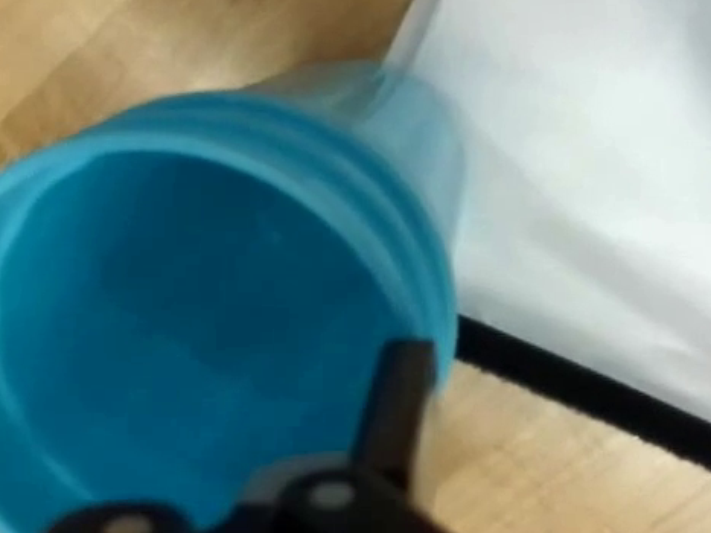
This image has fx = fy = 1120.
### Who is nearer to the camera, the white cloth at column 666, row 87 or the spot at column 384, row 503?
the spot at column 384, row 503

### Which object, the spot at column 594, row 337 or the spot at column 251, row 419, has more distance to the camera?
the spot at column 594, row 337

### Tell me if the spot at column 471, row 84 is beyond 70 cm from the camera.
nope

